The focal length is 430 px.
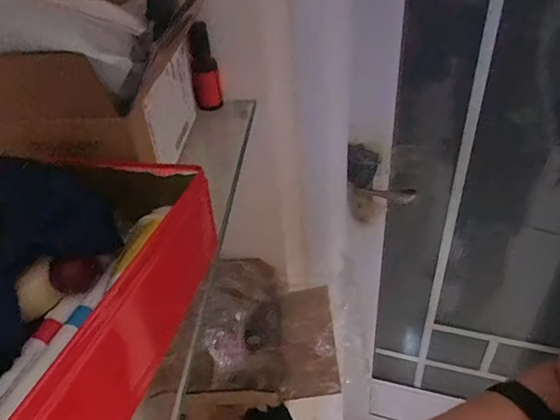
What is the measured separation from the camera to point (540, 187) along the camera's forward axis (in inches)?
26.37

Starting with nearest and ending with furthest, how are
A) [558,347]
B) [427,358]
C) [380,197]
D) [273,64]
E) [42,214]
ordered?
1. [42,214]
2. [273,64]
3. [380,197]
4. [558,347]
5. [427,358]

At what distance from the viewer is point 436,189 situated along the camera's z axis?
0.911 metres

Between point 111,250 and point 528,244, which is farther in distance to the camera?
point 528,244

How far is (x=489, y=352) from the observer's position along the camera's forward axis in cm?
107.7

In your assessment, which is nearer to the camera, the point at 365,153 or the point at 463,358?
the point at 365,153

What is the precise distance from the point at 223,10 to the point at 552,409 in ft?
1.673

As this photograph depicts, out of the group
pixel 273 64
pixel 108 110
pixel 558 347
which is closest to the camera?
pixel 108 110

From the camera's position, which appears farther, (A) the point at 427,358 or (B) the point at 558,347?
(A) the point at 427,358

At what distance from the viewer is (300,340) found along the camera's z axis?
0.548 m

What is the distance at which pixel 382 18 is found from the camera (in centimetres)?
56.6

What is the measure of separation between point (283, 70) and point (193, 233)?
29.0cm

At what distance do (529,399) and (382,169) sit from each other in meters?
0.510

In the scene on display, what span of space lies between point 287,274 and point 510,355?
73.8 cm

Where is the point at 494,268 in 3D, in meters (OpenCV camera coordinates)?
(0.454, 0.123, 0.914)

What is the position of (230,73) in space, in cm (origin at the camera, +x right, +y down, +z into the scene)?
(-6.1, -16.7, 53.0)

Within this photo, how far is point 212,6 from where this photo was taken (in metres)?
0.496

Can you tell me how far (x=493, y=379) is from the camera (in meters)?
1.117

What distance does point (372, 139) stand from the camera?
76.7 centimetres

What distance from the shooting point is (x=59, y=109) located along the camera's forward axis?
0.899 ft

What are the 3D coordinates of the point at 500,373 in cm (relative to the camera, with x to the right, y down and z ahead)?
(56.0, 41.7, 109.8)

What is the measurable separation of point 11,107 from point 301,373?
0.430 m

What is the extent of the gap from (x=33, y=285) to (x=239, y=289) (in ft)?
1.420
